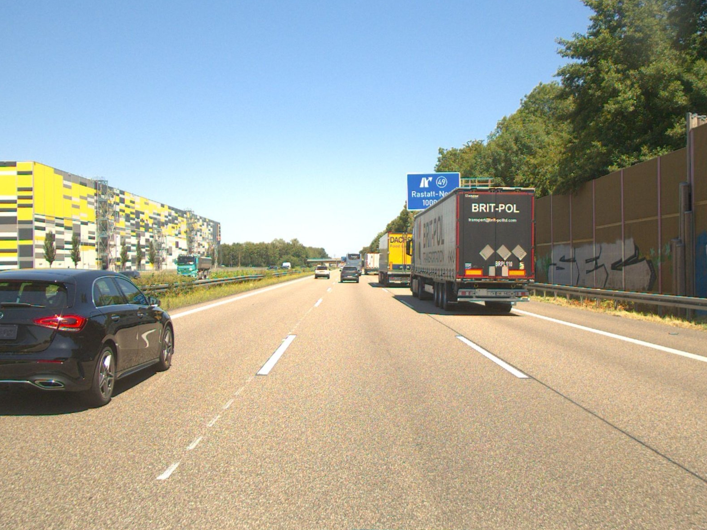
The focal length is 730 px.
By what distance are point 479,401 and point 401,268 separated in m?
44.8

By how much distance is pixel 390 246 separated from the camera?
53274 mm

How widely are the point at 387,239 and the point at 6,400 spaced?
48128 millimetres

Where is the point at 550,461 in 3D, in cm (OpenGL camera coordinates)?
(159, -151, -586)

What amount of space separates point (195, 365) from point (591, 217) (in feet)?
103

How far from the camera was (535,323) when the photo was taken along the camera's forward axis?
798 inches

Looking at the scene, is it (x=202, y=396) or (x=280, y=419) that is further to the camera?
(x=202, y=396)

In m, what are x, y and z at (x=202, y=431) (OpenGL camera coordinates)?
(-1.42, -1.49, -6.86)

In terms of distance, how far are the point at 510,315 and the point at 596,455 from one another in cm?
1795

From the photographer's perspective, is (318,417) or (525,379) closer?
(318,417)

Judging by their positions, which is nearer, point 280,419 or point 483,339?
point 280,419

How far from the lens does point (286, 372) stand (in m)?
10.7

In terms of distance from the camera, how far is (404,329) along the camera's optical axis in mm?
18226

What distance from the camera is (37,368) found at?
20.4 feet

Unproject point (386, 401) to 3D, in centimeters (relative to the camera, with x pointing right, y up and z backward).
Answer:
(38, -150, -836)

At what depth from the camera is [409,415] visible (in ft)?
24.9

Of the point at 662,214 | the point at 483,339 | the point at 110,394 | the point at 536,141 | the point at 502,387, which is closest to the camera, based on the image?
the point at 110,394

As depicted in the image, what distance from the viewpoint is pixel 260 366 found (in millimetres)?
11309

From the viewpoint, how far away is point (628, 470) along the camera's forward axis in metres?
5.51

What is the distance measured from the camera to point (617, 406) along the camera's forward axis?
812 centimetres

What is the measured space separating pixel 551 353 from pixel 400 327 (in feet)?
19.9

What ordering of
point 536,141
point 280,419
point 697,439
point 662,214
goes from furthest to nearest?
1. point 536,141
2. point 662,214
3. point 280,419
4. point 697,439

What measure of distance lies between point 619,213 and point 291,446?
31741 mm
